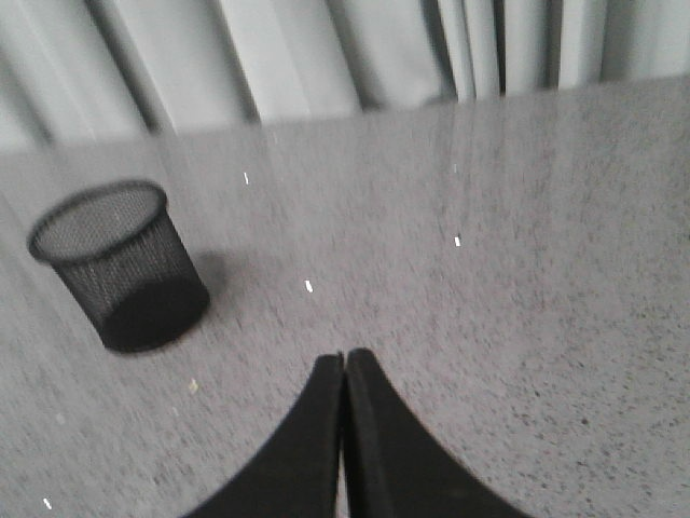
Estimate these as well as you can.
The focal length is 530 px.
1. So is the surface at 609,404 further from the camera than 10 cm, would you say?
(1) Yes
(2) No
(1) Yes
2. Quick check: how far is the surface at 370,225 from the surface at 353,332?
(1) 8 cm
(2) 12 cm
(2) 12 cm
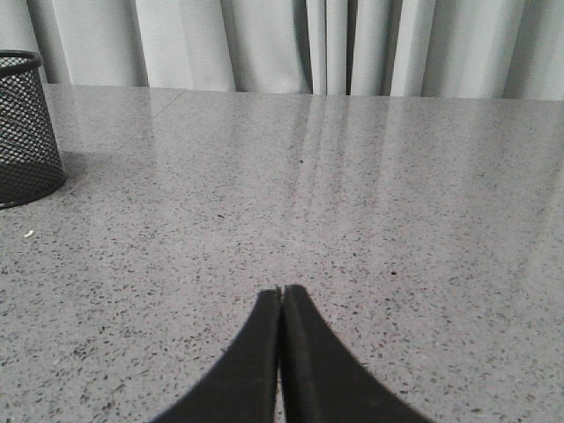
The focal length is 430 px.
3. So is the surface at 187,289 further from the camera than 60 cm, would you say?
(1) No
(2) Yes
(1) No
4. Quick check: how far is the surface at 494,50 from the surface at 319,175?
(1) 19 cm
(2) 37 cm
(2) 37 cm
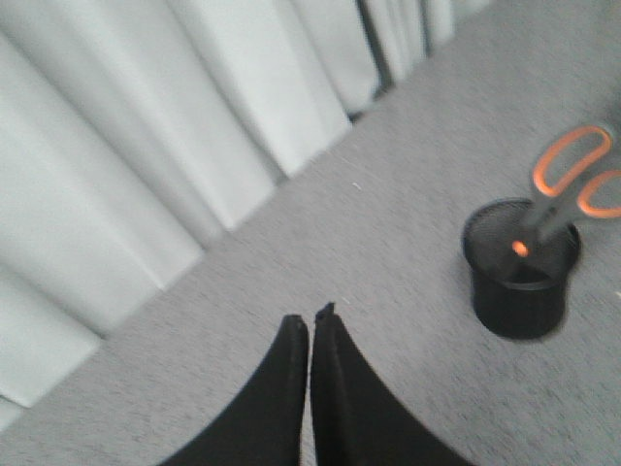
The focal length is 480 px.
5. So is the surface at 212,53 further from the camera than 26 cm, would you say?
(1) Yes
(2) No
(1) Yes
6. Quick check: how far is the surface at 212,53 from the surface at 211,417?
(1) 123 cm
(2) 56 cm
(3) 83 cm
(4) 38 cm
(4) 38 cm
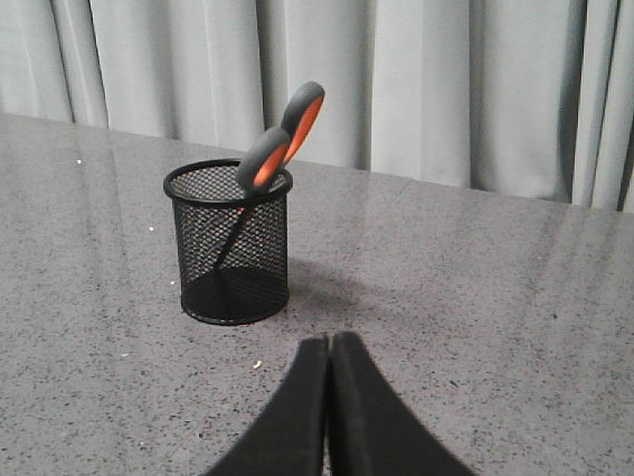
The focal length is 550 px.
7. So is the surface at 186,123 further from the camera than 41 cm, would you say?
(1) Yes
(2) No
(1) Yes
8. Quick check: how far is the surface at 22,221 from the surface at 207,309?
(1) 4 cm
(2) 14 cm
(3) 7 cm
(4) 27 cm
(4) 27 cm
